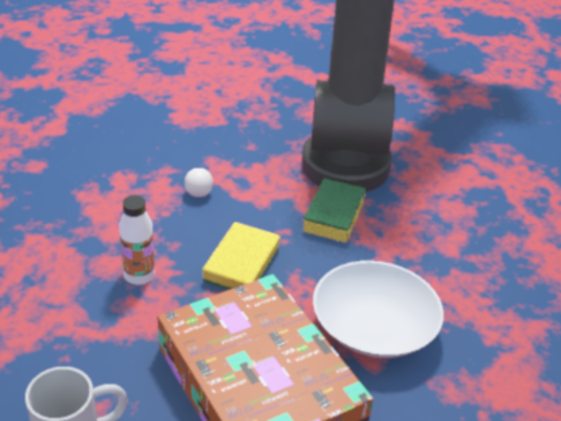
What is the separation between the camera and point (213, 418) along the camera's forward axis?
2.976ft

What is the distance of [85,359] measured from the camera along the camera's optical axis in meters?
1.008

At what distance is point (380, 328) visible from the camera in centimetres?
107.6

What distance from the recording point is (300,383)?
0.929 m

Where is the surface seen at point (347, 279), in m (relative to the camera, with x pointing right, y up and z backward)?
(0.088, -0.093, -1.113)

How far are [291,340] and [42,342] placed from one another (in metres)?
0.320

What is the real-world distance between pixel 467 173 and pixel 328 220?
0.286 m

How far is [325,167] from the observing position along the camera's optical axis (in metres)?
1.285

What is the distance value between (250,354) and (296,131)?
1.827 feet

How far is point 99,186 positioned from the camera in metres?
1.274

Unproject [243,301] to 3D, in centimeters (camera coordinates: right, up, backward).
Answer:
(-4.6, -11.3, -102.1)

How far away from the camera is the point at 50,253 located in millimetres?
1152

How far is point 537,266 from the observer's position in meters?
1.191
